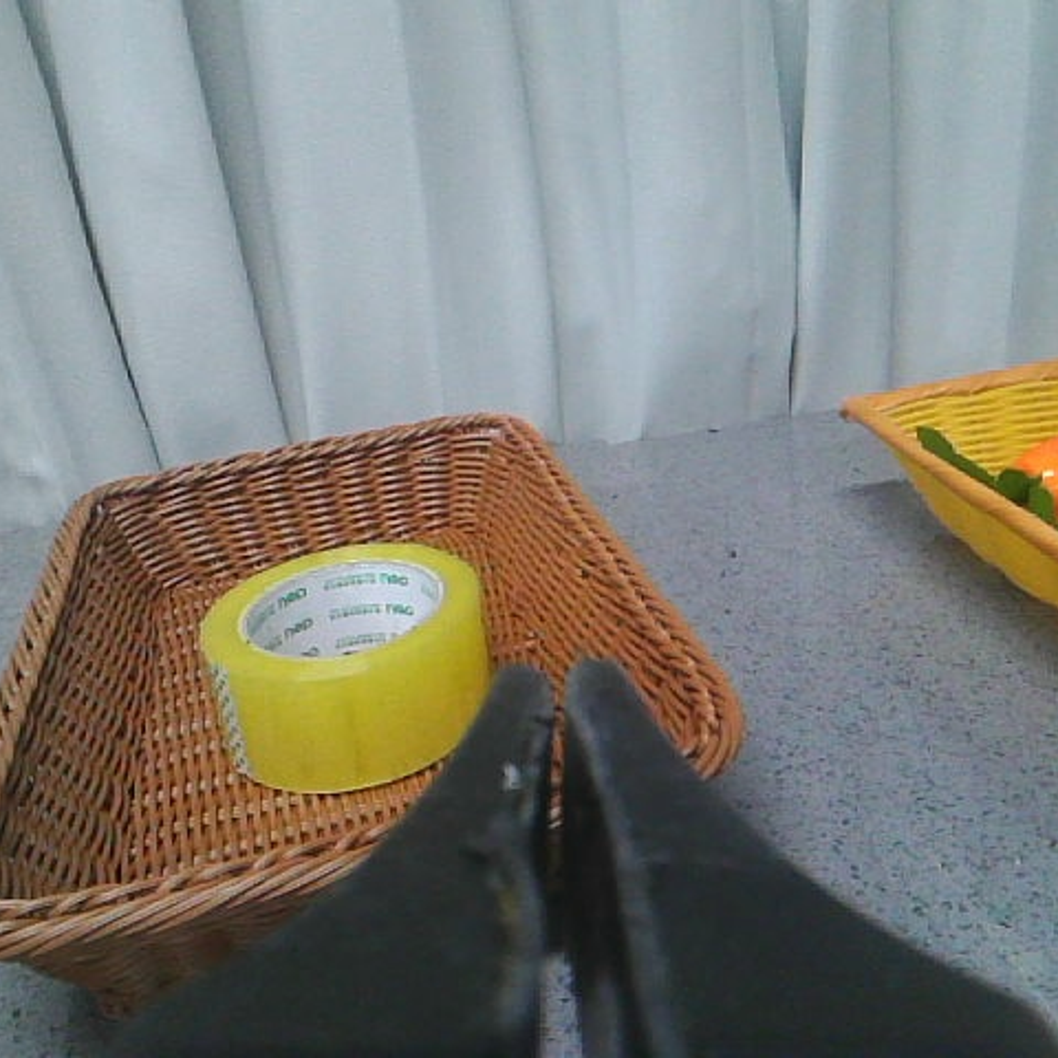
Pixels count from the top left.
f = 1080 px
1. Where, right or left, would the brown basket near x=109, y=858 be in a left-right mirrored copy of the picture?
Right
2. Because of the tape, which side of the frame is the safe lane, right or left?
Right
3. Suppose the photo fades out column by column, beginning on the right. Is the brown basket near x=109, y=858 gone before the middle of the picture?
No
